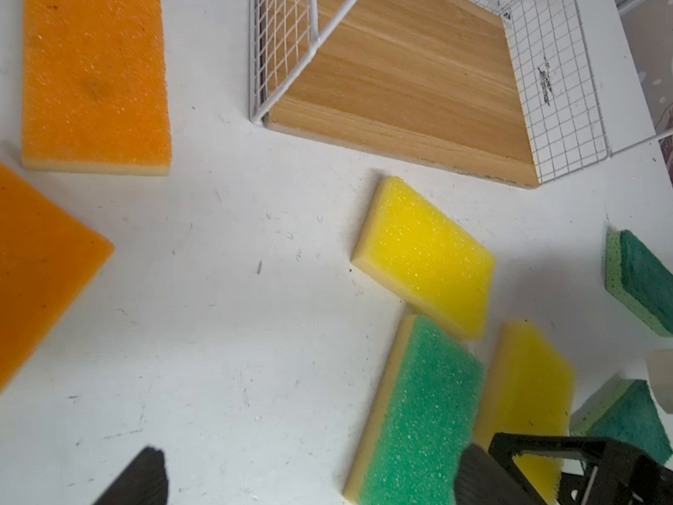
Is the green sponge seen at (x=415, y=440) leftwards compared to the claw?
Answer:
No
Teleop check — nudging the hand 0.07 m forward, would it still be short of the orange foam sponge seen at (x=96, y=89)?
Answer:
Yes
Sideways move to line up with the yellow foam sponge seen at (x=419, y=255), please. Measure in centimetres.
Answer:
Right by 8.3 cm
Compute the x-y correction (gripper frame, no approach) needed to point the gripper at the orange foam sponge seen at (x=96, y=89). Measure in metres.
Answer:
Left by 0.106 m; up by 0.051 m
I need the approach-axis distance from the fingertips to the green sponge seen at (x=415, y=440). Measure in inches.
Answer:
4.4 in
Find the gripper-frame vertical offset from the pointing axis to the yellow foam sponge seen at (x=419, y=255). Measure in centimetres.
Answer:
Down by 6.2 cm
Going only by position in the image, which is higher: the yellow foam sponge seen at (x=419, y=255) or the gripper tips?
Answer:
The yellow foam sponge seen at (x=419, y=255)
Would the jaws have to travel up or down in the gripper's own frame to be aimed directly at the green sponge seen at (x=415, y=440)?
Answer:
Down
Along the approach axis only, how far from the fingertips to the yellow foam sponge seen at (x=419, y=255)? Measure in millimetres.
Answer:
195 mm
